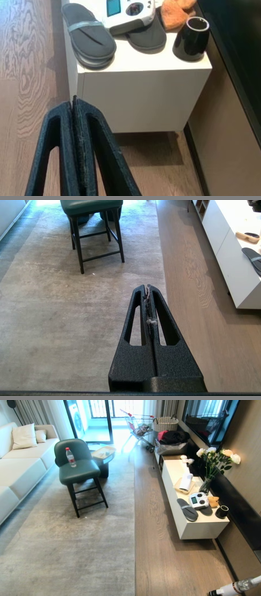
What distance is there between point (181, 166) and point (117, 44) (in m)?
0.524

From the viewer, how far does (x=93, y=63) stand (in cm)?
105.4

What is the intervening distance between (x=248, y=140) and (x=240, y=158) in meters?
0.068

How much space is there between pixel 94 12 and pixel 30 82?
47.4 centimetres

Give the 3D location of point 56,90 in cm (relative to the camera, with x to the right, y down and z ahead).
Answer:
(-31.0, -3.5, 152.0)

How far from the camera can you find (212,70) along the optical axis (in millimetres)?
1246

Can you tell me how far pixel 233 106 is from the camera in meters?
1.125

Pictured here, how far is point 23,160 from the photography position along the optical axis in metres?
1.278

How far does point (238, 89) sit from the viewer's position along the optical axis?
3.505 ft

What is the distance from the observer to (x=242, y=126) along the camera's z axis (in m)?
1.077

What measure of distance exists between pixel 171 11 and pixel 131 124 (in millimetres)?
377

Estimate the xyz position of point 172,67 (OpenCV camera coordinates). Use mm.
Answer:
(109, -87, 1123)

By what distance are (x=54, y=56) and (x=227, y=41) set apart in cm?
79.1

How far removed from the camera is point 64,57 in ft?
5.452

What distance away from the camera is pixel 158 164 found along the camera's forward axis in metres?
1.377

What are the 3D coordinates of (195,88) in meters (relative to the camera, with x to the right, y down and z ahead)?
(0.185, -0.029, 1.203)

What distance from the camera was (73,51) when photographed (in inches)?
42.44

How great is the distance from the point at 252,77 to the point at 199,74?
0.542ft
